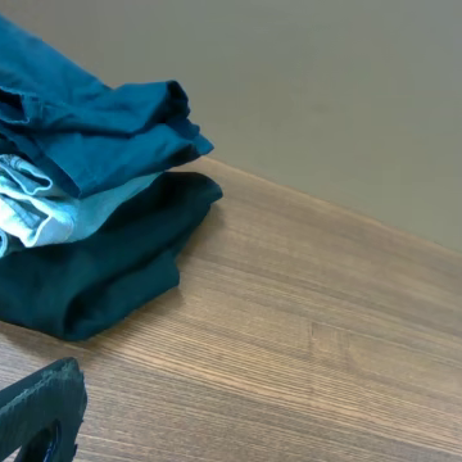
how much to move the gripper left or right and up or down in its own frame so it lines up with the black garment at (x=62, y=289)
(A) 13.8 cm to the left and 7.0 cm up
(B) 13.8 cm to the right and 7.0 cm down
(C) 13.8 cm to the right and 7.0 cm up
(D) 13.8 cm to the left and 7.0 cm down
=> (D)
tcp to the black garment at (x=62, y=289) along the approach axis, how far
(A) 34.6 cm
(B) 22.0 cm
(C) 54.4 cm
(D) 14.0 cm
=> (D)
